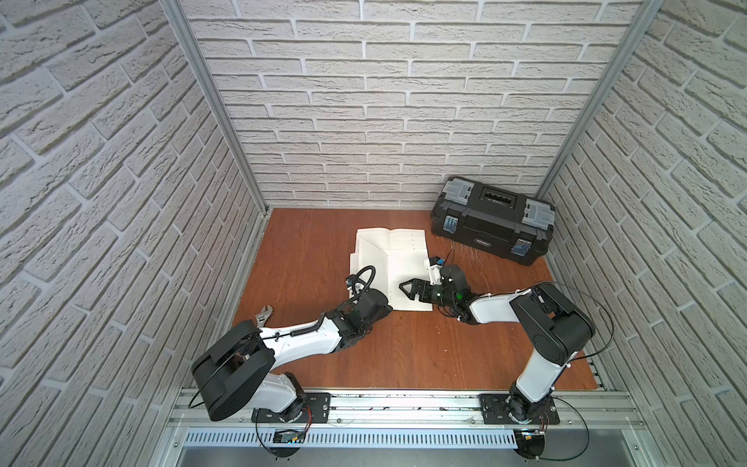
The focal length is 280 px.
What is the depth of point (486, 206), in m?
1.003
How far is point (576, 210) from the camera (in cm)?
98.6
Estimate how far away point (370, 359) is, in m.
0.839
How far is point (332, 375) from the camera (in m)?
0.811
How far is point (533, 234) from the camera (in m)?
0.929
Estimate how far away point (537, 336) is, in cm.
50.4
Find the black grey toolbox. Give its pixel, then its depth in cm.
(514, 227), 94.6 cm
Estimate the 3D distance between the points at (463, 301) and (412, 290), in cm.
15.0
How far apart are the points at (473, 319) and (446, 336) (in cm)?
20.7
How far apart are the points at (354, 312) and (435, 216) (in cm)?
52.4
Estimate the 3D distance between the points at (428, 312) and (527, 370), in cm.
36.3
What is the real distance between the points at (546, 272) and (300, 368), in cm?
90.2
